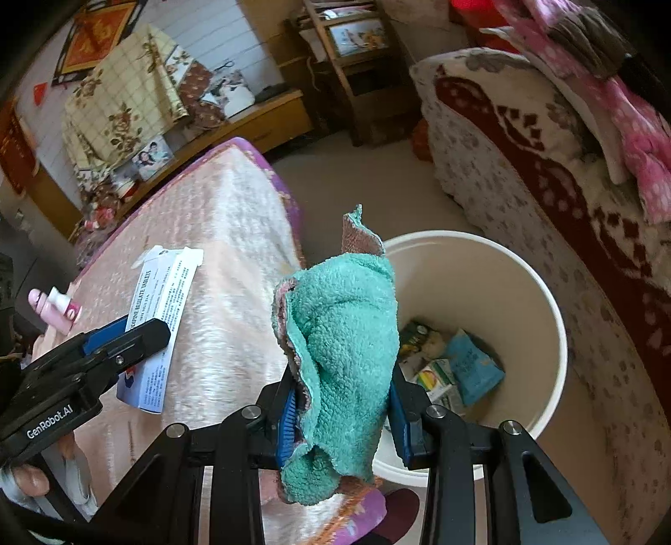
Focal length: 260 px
Say the depth of the white bin at pixel (x=545, y=293).
The white bin at pixel (x=545, y=293) is at a depth of 0.197 m.
Is it the point at (x=440, y=115) or the point at (x=174, y=413) that's farther from the camera?
Of the point at (x=440, y=115) and the point at (x=174, y=413), the one with the larger depth is the point at (x=440, y=115).
Locate a green cloth and estimate the distance from the camera (m).
(x=344, y=335), 0.095 m
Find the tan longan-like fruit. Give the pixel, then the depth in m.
I don't see the tan longan-like fruit anywhere in the frame.
what is distance of the point at (x=262, y=314) to the camera
In camera coordinates, the point at (x=262, y=314) has a depth of 0.301 m.
